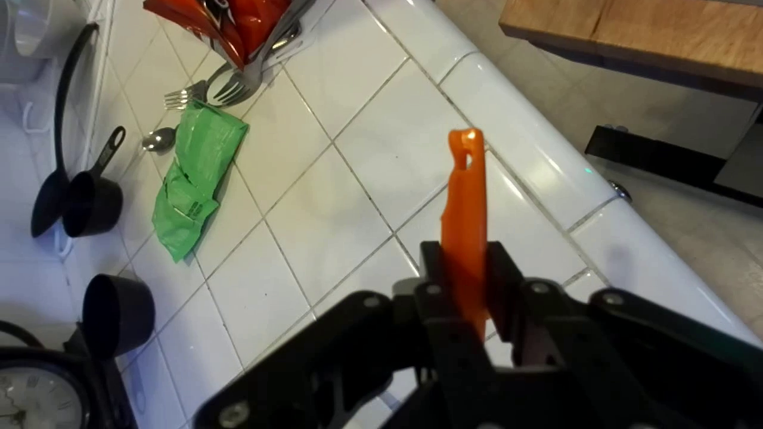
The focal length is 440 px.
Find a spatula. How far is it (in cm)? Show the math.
Pixel: (465, 190)
Endpoints: (441, 235), (486, 234)
Apparent span = sqrt((486 - 441)^2 + (235 - 234)^2) = 45 px
Physical span: about 1.6 cm
Distance = focal length * physical span / apparent span = 440 * 1.6 / 45 = 15.6 cm
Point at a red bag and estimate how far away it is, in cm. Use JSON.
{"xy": [238, 27], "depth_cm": 44.0}
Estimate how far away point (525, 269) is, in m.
0.312
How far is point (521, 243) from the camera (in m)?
0.315
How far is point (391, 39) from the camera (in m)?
0.385
